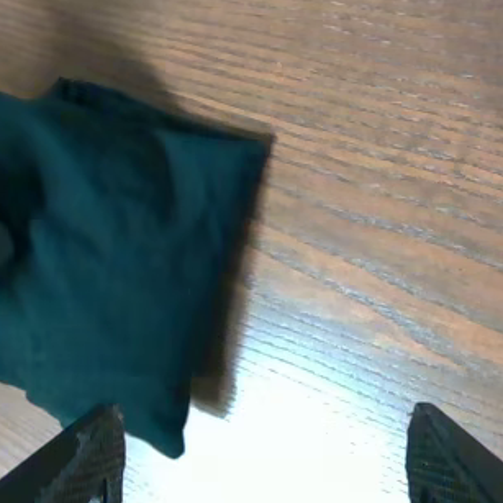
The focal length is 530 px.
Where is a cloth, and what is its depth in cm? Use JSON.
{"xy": [118, 185], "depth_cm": 25.1}
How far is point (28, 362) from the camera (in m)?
0.268
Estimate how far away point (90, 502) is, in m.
0.080
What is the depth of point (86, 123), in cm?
26.0
